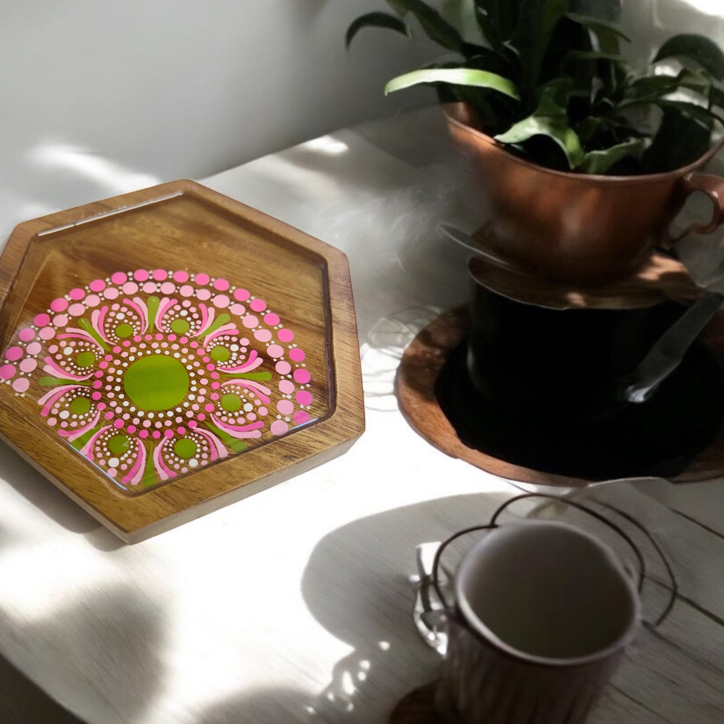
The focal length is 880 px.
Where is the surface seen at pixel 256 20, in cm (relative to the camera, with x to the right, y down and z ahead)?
(-11, -35, 89)

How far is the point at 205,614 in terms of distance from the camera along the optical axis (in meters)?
0.53

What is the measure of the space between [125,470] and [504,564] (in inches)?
11.0

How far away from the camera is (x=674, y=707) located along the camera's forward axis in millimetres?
486

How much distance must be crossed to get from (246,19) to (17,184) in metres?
0.28

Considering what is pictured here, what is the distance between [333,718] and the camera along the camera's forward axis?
475mm

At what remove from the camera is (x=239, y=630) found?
52cm

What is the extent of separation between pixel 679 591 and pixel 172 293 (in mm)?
443

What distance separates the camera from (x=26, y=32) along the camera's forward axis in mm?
747

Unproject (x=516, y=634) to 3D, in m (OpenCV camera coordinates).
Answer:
(0.08, 0.13, 0.43)

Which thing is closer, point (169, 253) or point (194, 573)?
point (194, 573)

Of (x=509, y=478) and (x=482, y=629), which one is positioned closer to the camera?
(x=482, y=629)

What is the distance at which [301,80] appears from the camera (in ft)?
3.20

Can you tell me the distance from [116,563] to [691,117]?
51 cm

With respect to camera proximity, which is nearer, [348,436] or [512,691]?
[512,691]

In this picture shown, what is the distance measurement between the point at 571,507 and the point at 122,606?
11.1 inches

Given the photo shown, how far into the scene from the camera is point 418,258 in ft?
2.72

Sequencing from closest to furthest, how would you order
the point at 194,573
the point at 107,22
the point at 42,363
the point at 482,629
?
the point at 482,629, the point at 194,573, the point at 42,363, the point at 107,22

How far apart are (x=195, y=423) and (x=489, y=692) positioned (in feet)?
0.99

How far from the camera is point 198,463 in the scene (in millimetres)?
596

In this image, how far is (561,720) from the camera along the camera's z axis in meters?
0.41

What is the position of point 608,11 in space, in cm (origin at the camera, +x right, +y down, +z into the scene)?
(18, -26, 66)

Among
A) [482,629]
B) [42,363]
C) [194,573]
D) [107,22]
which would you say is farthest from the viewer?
[107,22]
